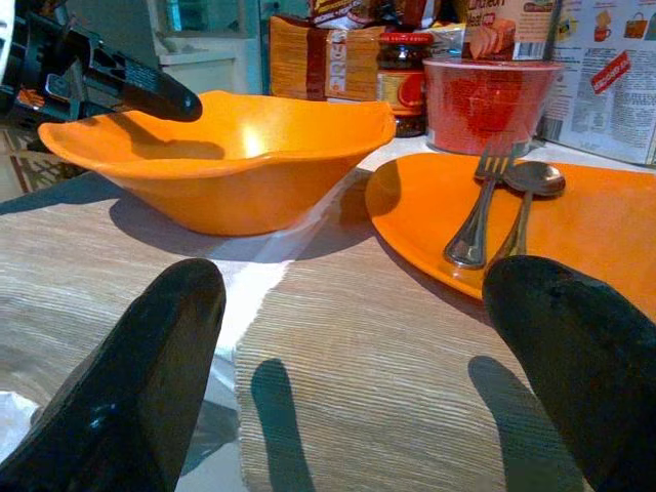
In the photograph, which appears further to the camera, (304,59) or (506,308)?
(304,59)

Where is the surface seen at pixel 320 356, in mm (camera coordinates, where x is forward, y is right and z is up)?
(145, -3, -40)

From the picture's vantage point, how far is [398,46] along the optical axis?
43.0 centimetres

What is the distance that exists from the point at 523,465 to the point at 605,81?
38.4cm

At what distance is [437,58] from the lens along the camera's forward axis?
418 millimetres

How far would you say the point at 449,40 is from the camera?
0.450 metres

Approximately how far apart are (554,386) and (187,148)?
0.891 ft

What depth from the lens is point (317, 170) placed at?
0.178 meters

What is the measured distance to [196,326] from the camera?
0.262 ft

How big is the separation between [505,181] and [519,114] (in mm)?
117

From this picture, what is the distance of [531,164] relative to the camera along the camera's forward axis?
308mm

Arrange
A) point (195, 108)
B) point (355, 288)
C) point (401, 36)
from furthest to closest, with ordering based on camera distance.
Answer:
point (401, 36) > point (195, 108) > point (355, 288)

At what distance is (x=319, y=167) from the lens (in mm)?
175

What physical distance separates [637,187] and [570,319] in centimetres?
26.6

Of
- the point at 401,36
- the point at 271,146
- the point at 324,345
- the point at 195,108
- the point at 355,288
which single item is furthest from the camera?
the point at 401,36

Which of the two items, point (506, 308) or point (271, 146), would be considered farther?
point (271, 146)

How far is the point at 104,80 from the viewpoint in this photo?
224 mm

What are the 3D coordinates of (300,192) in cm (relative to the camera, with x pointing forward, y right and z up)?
(19.3, -1.3, 2.4)

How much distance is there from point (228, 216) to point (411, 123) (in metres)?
0.318

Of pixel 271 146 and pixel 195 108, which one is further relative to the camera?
pixel 271 146

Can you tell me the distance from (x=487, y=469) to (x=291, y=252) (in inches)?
5.01

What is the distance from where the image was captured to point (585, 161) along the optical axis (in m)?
0.384

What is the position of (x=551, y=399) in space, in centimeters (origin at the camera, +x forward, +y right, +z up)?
(8.0, 4.4, -3.0)
